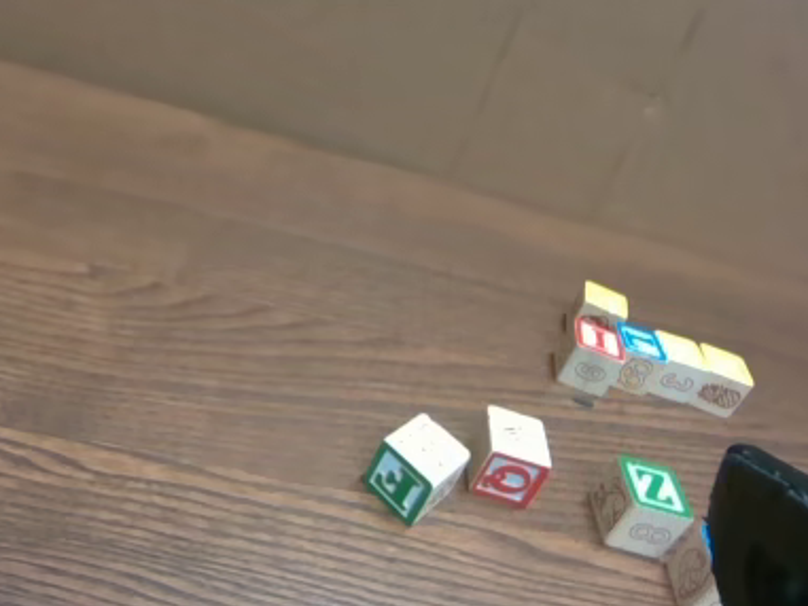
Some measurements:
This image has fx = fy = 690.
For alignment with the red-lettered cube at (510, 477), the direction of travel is right.
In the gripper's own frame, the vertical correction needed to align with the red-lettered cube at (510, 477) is 0.167 meters down.
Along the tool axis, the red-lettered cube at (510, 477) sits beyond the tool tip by 0.166 meters.
